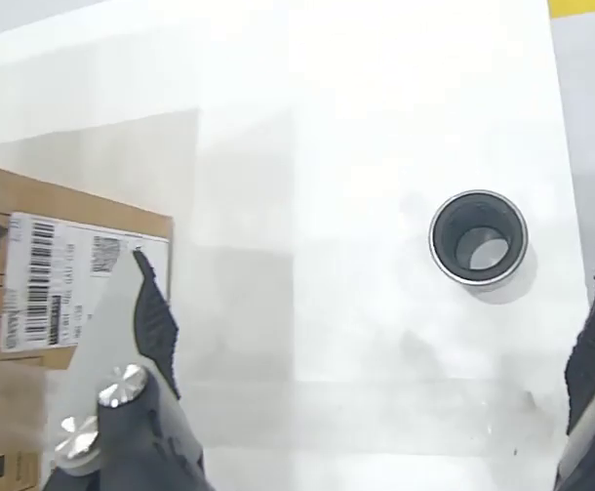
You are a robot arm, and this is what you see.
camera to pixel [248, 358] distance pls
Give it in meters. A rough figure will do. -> Depth: 0.36 meters.
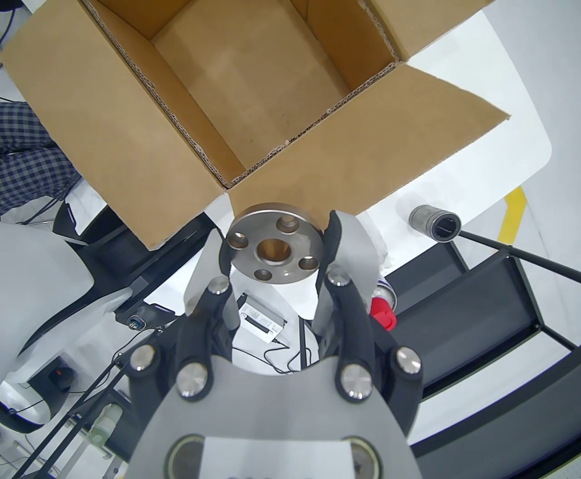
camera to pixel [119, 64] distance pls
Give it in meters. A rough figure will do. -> Depth: 0.22 meters.
